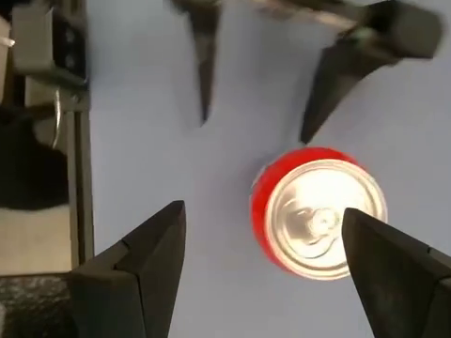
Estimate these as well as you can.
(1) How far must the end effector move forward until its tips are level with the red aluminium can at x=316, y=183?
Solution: 0.027 meters
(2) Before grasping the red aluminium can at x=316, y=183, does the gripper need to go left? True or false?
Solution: False
